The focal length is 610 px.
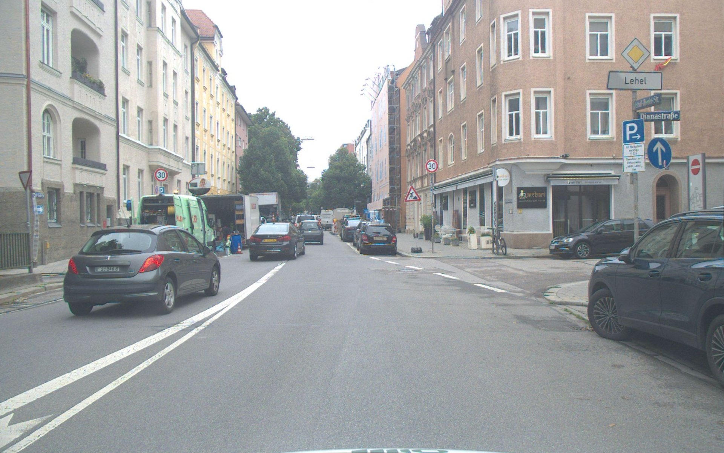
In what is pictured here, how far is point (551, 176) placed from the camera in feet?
90.0

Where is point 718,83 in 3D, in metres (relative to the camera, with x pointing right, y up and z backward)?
(16.22, 6.11, -28.13)

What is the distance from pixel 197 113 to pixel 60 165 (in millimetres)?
30287

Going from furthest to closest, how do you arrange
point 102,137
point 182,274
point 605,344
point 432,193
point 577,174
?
point 432,193 > point 102,137 > point 577,174 > point 182,274 > point 605,344

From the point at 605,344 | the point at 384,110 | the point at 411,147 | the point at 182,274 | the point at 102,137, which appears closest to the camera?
the point at 605,344

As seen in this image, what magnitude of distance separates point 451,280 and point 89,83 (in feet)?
67.1

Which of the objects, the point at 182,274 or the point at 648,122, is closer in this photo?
the point at 182,274

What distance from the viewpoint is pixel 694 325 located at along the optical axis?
21.1ft

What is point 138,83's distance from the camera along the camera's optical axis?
36253mm

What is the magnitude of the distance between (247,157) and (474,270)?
191 feet

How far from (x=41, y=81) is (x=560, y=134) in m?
21.7

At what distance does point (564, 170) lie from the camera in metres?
27.7

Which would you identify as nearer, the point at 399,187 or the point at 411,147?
the point at 411,147

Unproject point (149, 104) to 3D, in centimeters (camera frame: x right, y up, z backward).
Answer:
(-1381, 714, -3839)

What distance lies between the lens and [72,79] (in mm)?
26294

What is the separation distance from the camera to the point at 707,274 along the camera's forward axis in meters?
6.20

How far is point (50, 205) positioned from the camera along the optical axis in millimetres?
24413

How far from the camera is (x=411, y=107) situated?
57.0 metres

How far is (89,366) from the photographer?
6534 mm

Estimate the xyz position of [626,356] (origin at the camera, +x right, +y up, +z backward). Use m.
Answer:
(3.06, -1.50, -7.22)

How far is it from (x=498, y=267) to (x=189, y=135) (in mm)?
37058

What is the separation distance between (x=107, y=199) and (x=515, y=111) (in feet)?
66.7
